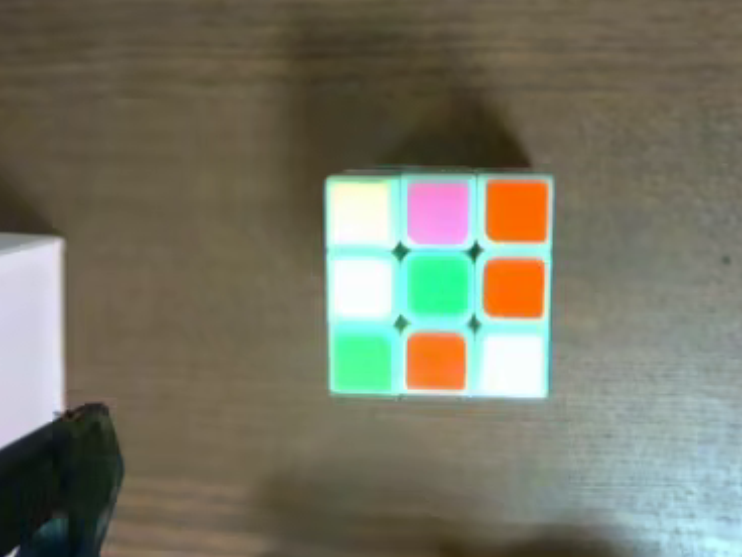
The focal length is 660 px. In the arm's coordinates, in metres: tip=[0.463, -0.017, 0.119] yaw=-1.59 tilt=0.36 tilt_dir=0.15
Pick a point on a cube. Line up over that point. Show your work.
Cube: at (436, 233)
Going straight down, the gripper lands at: (451, 322)
Error right in the image ≈ -0.003 m
Error up in the image ≈ 0.023 m
Image right, in the arm's axes = (cos(yaw), sin(yaw)) = (cos(-1.59), sin(-1.59)) = (-0.019, -1.000)
Image up, in the arm's axes = (-sin(yaw), cos(yaw)) = (1.000, -0.019)
Move = error right × image right + error up × image up = -0.003 × (-0.019, -1.000) + 0.023 × (1.000, -0.019) = (0.023, 0.003) m
Goal = tip + move = (0.463, -0.017) + (0.023, 0.003) = (0.486, -0.014) m
Length of the move = √(0.023² + 0.003²) = 0.023 m
Lined up already (within 0.02 m)? 0.023 ≥ 0.02, so no
